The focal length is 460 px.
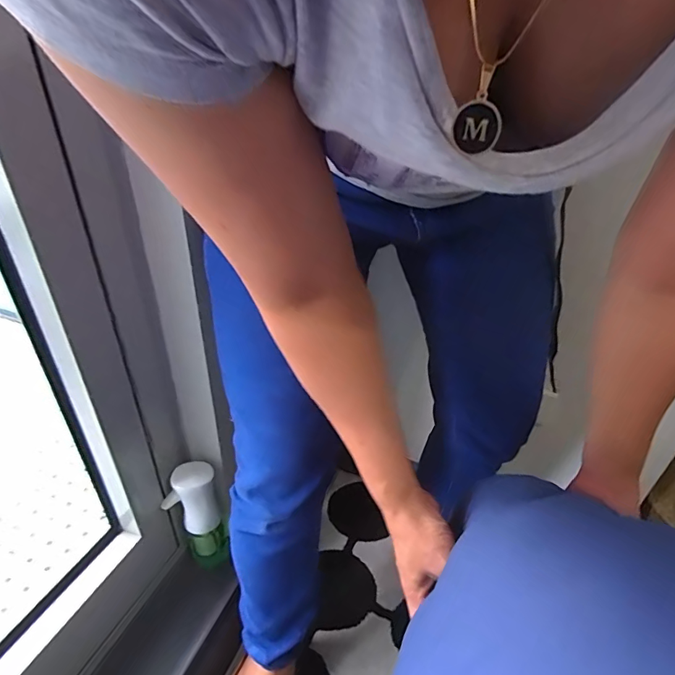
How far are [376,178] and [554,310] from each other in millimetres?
325

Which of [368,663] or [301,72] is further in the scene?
[368,663]

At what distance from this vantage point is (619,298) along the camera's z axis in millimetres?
327

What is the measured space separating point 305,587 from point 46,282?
0.439 metres

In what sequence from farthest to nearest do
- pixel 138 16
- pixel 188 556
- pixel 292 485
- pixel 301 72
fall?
pixel 188 556 → pixel 292 485 → pixel 301 72 → pixel 138 16

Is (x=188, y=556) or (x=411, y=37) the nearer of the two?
(x=411, y=37)

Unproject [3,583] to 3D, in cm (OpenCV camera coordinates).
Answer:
(-57.0, 43.0, 78.0)

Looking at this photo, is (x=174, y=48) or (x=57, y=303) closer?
(x=174, y=48)

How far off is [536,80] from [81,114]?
36.4cm

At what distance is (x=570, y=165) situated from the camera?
207mm

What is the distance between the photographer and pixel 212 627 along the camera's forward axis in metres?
0.605

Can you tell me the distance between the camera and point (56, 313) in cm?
44.3

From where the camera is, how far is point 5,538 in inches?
33.78

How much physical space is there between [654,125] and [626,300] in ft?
0.542

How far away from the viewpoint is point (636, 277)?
311 millimetres

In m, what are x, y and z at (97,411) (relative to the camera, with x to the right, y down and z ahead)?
(-0.252, 0.086, 0.507)

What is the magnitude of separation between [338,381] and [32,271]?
0.918 ft

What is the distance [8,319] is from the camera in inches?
68.31

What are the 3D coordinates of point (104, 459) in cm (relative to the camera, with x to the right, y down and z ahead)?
(-26.9, 14.9, 54.5)

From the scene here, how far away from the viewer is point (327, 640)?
2.169 feet

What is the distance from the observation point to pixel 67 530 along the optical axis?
34.11 inches

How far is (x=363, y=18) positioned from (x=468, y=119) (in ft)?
0.165

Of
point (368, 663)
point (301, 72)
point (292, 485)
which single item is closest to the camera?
point (301, 72)
